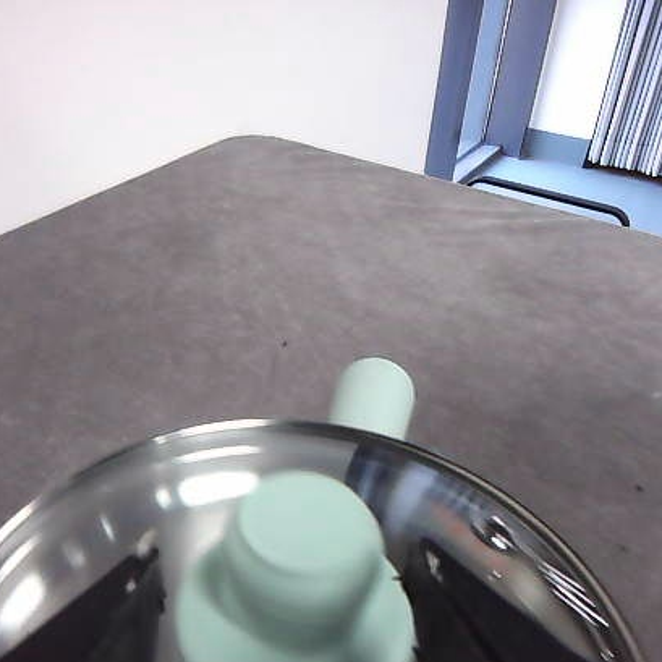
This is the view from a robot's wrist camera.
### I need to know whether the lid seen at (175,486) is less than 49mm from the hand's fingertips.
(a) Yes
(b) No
(b) No

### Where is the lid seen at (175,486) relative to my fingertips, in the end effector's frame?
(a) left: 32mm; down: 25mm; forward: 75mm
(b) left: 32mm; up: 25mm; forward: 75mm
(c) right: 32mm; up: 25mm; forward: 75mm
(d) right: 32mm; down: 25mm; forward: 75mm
(a) left: 32mm; down: 25mm; forward: 75mm

